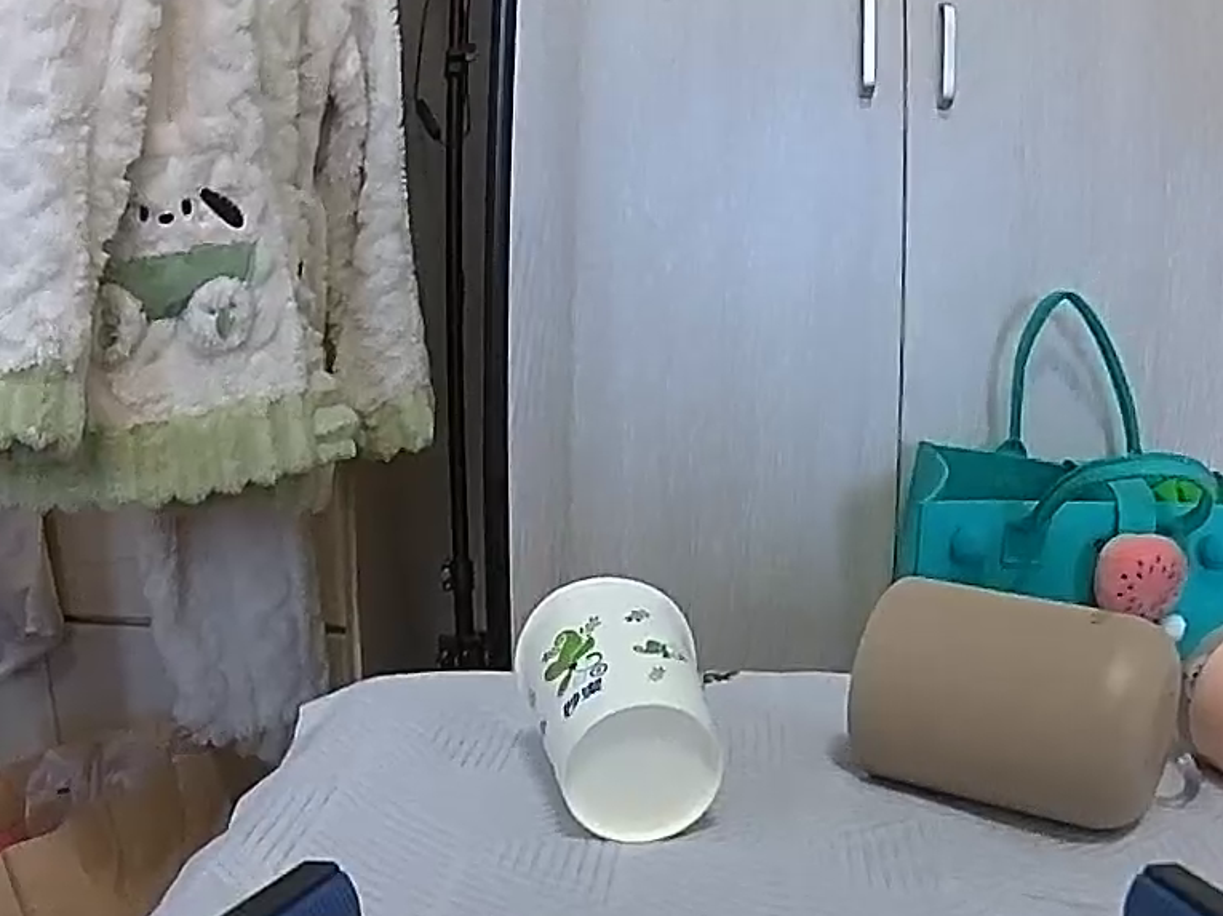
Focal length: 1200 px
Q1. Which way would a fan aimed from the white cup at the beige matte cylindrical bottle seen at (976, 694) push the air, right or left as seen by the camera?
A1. Right

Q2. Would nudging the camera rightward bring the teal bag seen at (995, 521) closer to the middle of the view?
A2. Yes

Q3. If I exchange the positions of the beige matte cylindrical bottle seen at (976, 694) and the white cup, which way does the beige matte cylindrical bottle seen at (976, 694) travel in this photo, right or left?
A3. Left

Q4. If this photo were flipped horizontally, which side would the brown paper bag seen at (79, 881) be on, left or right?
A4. Right

